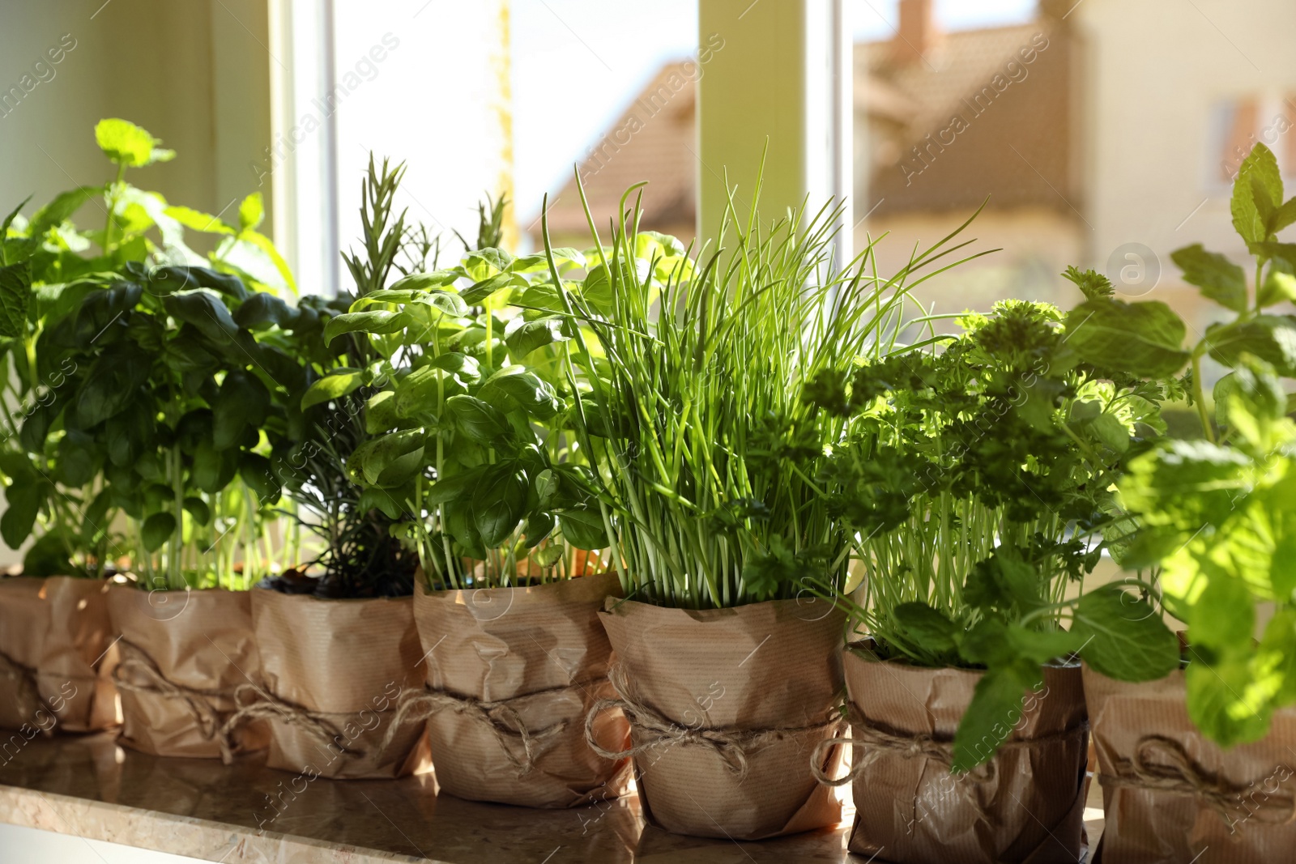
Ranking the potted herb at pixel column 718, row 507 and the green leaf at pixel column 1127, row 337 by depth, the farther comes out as the potted herb.
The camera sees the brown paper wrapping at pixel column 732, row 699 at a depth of 76.7 cm.
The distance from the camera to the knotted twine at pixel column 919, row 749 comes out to 72.6 cm.
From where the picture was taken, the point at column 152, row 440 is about 93.6 cm away.
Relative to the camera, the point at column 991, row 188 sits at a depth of 102.4 cm.
